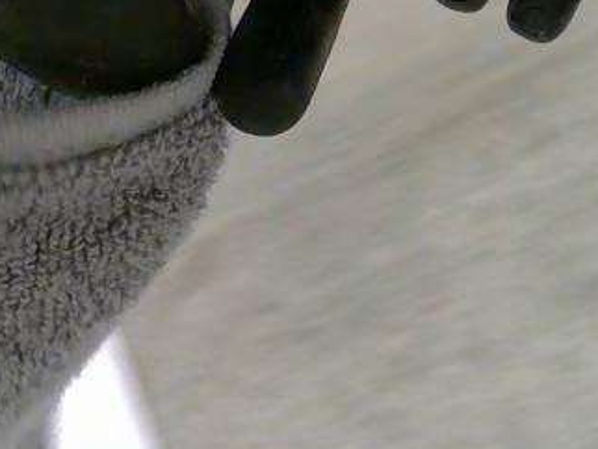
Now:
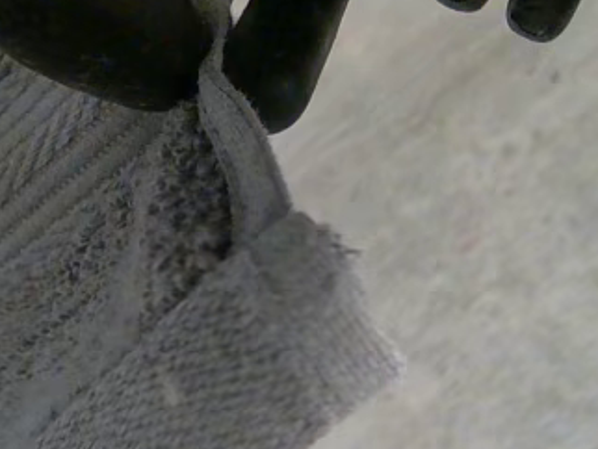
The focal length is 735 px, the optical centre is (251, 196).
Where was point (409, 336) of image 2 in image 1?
[357, 400]
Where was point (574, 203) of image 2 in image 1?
[552, 277]
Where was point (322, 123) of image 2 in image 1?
[287, 150]
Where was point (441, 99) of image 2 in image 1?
[420, 141]
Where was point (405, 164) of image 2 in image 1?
[374, 207]
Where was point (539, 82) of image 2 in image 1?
[529, 141]
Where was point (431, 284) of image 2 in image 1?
[388, 345]
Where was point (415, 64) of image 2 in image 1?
[396, 97]
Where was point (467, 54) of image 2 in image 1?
[454, 96]
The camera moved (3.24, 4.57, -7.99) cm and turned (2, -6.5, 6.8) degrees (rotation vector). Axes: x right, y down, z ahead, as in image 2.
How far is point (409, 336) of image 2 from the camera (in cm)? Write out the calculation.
In image 1: (357, 400)
Lens distortion: small
Corrected for the turn = (357, 400) rotated by (-2, 6.5, -6.8) degrees = (471, 414)
Shift in y = 414 − 336 = 78 px
Pixels from centre = 414 − 196 = 218 px
Depth = (focal length × move down − pixels from centre × move ahead) ÷ shift = (735 × 4.57 − 218 × (-7.99)) ÷ 78 = (3358.95 − (-1741.82)) ÷ 78 = 5100.77 ÷ 78 = 65.4 cm
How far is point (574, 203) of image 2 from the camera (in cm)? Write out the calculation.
In image 1: (552, 277)
Lens distortion: small
Corrected for the turn = (552, 277) rotated by (-2, 6.5, -6.8) degrees = (665, 265)
Shift in x = 665 − 574 = 91 px
Pixels from centre = 665 − 251 = 414 px
Depth = (focal length × move right − pixels from centre × move ahead) ÷ shift = (735 × 3.24 − 414 × (-7.99)) ÷ 91 = (2381.4 − (-3307.86)) ÷ 91 = 5689.26 ÷ 91 = 62.5 cm
